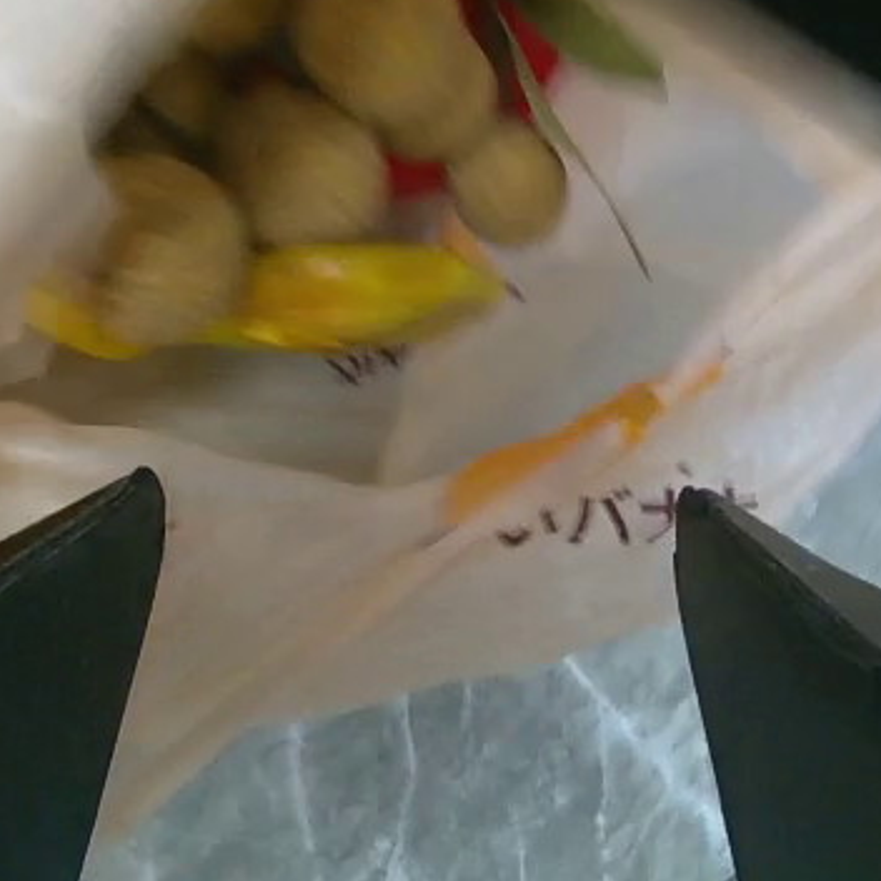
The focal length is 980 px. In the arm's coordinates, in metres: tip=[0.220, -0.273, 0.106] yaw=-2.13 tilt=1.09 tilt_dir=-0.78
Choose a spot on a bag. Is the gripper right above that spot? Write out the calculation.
Bag: at (444, 509)
Where the gripper would land: (394, 507)
Error right in the picture ≈ 0.008 m
Error up in the picture ≈ 0.000 m
Picture right, in the arm's axes = (cos(yaw), sin(yaw)) = (cos(-2.13), sin(-2.13)) = (-0.531, -0.848)
Picture up, in the arm's axes = (-sin(yaw), cos(yaw)) = (0.848, -0.531)
Move = error right × picture right + error up × picture up = 0.008 × (-0.531, -0.848) + 0.000 × (0.848, -0.531) = (-0.004, -0.007) m
New position = tip + move = (0.220, -0.273) + (-0.004, -0.007) = (0.216, -0.280) m
Distance to move = √((-0.004)² + (-0.007)²) = 0.008 m
Lined up (within 0.02 m)? 0.008 < 0.02, so yes
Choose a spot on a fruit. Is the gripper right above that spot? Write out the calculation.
Fruit: at (511, 183)
Where the gripper would land: (394, 507)
Error right in the picture ≈ 0.016 m
Error up in the picture ≈ 0.055 m
Picture right, in the arm's axes = (cos(yaw), sin(yaw)) = (cos(-2.13), sin(-2.13)) = (-0.531, -0.848)
Picture up, in the arm's axes = (-sin(yaw), cos(yaw)) = (0.848, -0.531)
Move = error right × picture right + error up × picture up = 0.016 × (-0.531, -0.848) + 0.055 × (0.848, -0.531) = (0.038, -0.043) m
New position = tip + move = (0.220, -0.273) + (0.038, -0.043) = (0.258, -0.316) m
Distance to move = √(0.038² + (-0.043)²) = 0.057 m
Lined up (within 0.02 m)? 0.057 ≥ 0.02, so no
